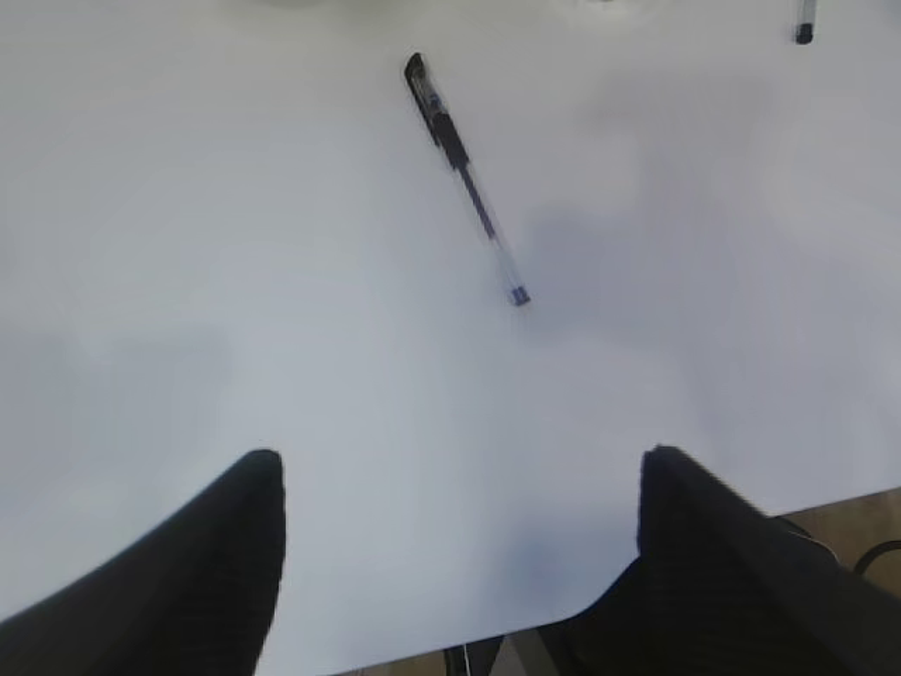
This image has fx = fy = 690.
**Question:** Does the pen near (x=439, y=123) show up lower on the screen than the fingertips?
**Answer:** no

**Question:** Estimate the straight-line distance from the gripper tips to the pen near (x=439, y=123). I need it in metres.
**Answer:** 0.290 metres

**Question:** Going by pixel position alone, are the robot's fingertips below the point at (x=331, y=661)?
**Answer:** no

